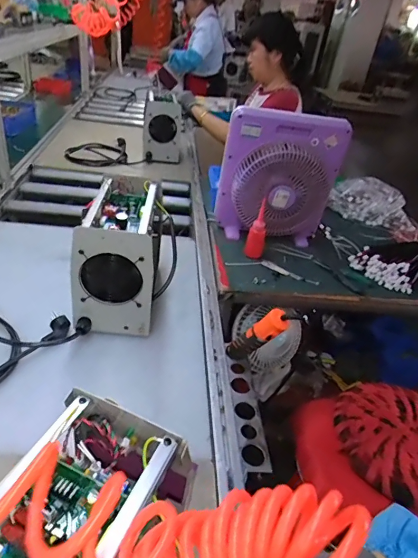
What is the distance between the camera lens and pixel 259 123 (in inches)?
41.03

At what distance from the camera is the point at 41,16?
6.423 feet

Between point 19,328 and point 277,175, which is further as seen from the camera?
point 277,175

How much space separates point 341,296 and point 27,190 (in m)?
1.120

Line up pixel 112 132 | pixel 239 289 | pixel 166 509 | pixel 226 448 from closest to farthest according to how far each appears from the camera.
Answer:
pixel 166 509 → pixel 226 448 → pixel 239 289 → pixel 112 132

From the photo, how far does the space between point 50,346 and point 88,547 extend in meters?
0.542

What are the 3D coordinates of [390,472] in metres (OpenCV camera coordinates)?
(0.365, 0.388, 0.814)

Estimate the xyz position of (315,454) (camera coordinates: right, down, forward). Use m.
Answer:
(0.233, 0.384, 0.887)

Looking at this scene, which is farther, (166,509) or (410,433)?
(410,433)

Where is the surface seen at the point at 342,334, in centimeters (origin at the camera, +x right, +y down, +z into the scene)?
(49.1, 20.5, 149.5)

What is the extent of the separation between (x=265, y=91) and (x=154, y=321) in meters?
1.390

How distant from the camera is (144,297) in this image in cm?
78.3

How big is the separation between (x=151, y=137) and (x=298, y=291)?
107.8 centimetres

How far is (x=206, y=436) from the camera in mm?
671

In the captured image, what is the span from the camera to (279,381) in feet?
4.182

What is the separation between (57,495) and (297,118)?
3.299 ft

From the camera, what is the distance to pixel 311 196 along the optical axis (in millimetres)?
1125

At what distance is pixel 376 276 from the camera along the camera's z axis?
110.2 centimetres

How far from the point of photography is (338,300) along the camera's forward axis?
1.044m

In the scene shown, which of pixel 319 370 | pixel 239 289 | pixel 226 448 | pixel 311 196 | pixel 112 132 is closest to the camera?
pixel 226 448

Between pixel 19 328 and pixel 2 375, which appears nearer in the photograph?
pixel 2 375

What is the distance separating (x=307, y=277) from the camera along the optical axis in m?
1.072

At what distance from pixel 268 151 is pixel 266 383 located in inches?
26.53
